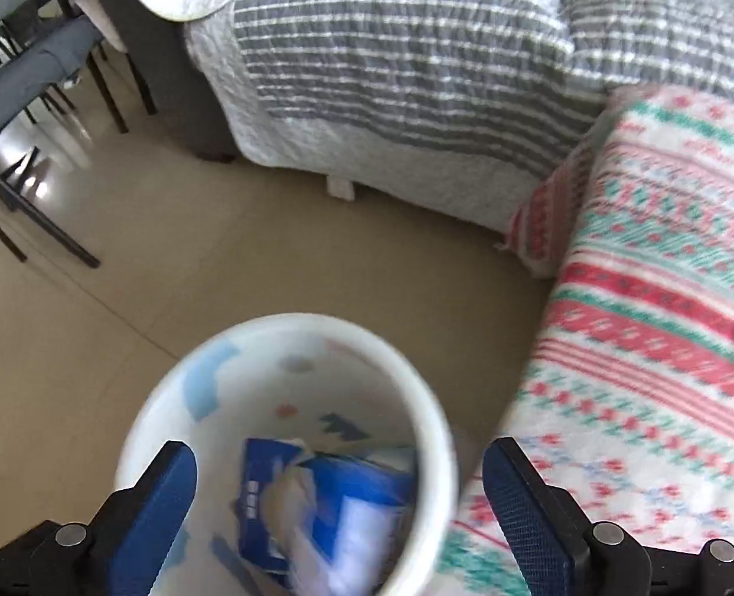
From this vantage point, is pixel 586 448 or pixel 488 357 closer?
pixel 586 448

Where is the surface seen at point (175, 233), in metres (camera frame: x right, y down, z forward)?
(-0.447, -0.155, 0.834)

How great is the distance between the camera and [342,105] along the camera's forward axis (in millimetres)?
503

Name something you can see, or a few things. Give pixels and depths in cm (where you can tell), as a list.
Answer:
- bin [282,326]: 26.9 cm
- blue box [341,492]

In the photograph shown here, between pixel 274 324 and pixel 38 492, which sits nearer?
pixel 274 324

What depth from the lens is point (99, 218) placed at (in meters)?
0.989

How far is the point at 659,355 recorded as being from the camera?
176 millimetres

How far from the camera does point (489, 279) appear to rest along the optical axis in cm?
59.4

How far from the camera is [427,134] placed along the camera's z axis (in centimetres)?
46.8

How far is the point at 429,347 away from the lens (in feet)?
1.834

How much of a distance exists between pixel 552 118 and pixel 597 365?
28.7 centimetres

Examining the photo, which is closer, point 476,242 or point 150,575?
point 150,575

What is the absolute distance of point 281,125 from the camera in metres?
0.593

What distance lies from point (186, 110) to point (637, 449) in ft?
2.999

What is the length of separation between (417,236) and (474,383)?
277 mm

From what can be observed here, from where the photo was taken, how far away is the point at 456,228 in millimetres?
660

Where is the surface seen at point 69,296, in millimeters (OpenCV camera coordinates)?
(-791, -14, 827)

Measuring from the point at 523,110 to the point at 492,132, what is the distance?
0.054 metres
